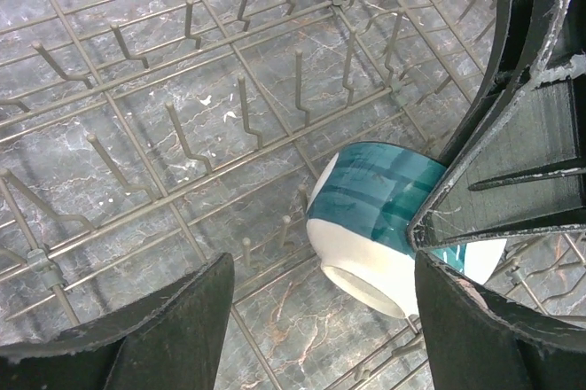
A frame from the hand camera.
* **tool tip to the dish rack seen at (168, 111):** 0.250 m.
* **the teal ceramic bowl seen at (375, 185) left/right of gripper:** Right.
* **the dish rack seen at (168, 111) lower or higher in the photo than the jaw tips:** Higher.
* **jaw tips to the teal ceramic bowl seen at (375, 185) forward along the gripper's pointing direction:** 0.049 m.
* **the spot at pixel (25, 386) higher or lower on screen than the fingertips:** Lower.
